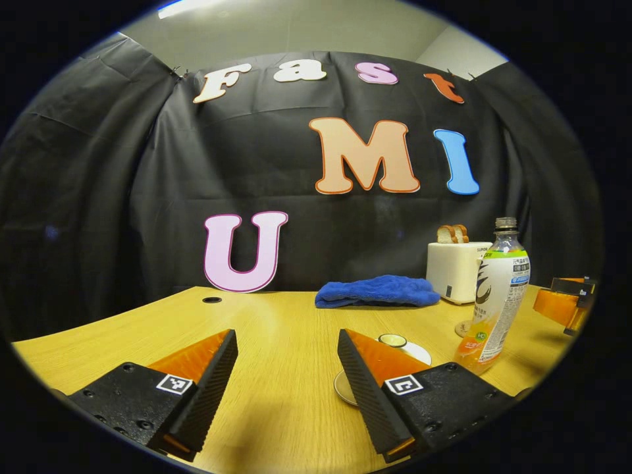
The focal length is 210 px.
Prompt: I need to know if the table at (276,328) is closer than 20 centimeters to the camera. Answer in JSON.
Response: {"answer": false}

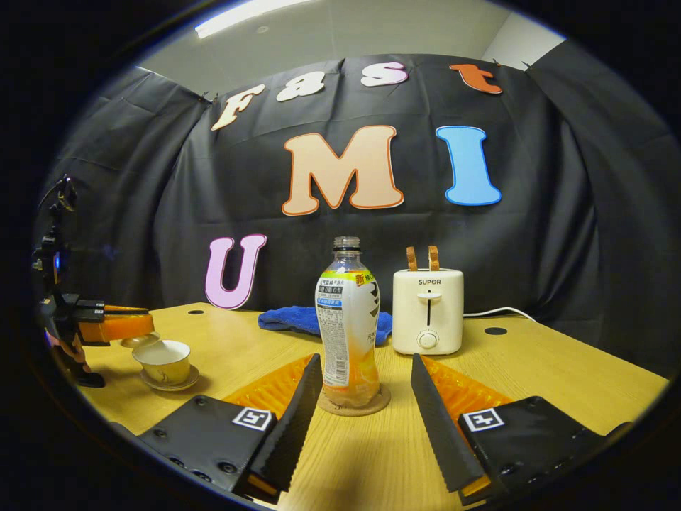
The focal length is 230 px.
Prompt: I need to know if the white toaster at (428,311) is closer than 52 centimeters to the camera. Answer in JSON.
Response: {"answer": true}

